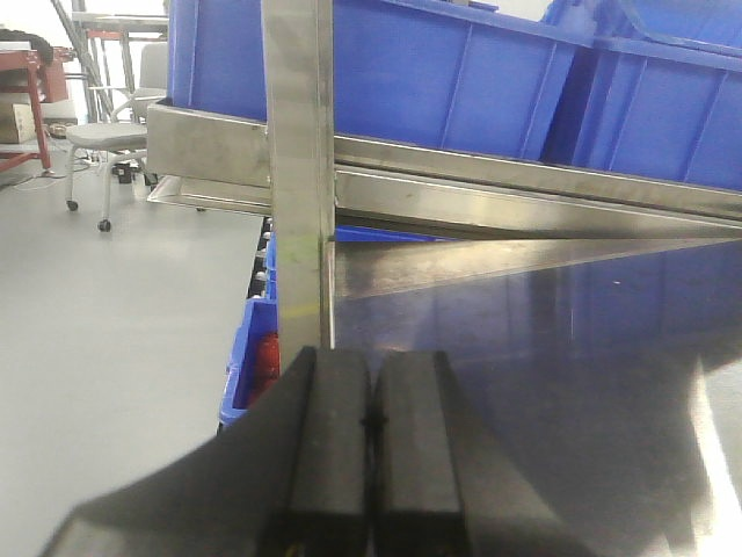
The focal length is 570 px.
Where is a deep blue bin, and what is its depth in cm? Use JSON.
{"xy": [647, 109], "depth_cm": 66.8}
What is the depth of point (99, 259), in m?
2.471
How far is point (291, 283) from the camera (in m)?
0.611
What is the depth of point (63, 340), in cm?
185.2
